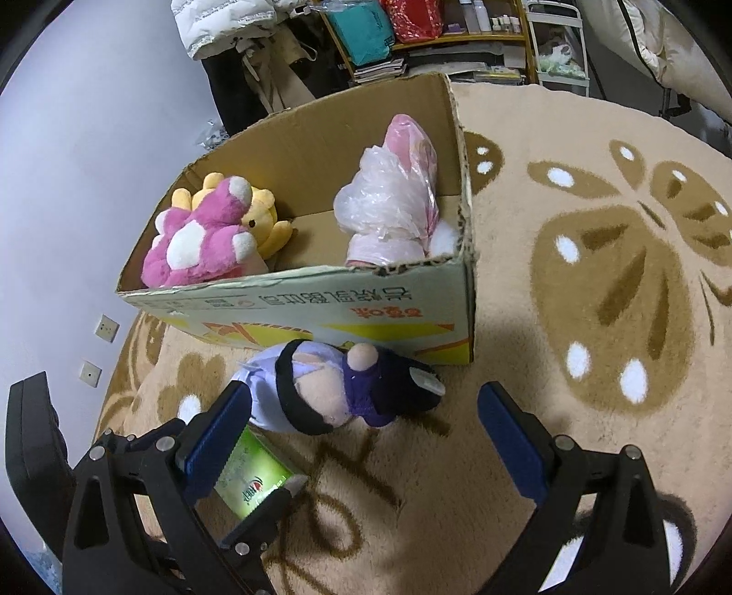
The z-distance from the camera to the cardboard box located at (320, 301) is 10 centimetres.
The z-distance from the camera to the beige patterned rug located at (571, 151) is 20 centimetres.
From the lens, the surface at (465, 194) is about 7 centimetres away.
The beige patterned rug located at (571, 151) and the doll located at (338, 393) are 30 centimetres apart.
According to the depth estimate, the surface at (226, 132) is 90 centimetres from the camera.
